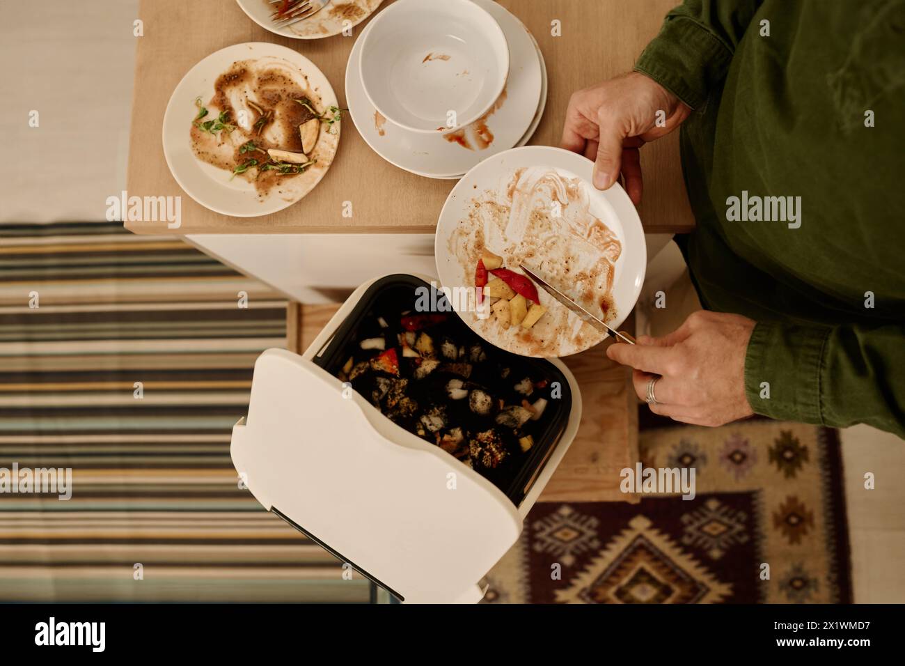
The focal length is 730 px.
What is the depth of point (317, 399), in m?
0.807
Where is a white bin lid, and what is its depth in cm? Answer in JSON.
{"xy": [370, 485], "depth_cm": 81.8}
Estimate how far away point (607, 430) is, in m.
1.121
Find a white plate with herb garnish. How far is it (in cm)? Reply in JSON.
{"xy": [252, 129], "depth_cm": 90.5}
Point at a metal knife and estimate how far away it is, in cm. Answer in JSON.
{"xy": [576, 307], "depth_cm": 83.2}
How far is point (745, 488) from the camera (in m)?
1.441
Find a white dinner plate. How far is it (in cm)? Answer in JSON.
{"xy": [543, 240], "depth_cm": 85.4}
